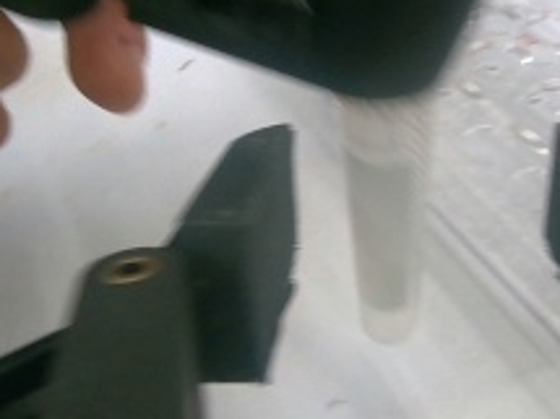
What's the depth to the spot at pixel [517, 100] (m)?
0.144

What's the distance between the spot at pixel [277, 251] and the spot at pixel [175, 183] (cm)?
15.3

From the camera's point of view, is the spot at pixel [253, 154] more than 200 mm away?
no

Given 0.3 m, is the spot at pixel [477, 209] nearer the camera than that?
yes

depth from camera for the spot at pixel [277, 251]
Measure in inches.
3.7

